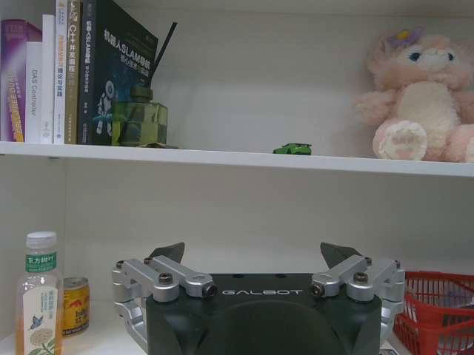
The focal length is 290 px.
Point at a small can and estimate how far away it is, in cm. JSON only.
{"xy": [75, 305], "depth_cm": 53.0}
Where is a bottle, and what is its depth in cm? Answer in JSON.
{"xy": [39, 296], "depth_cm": 44.0}
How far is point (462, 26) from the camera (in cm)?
61.3
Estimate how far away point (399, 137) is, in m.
0.431
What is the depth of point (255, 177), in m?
0.647
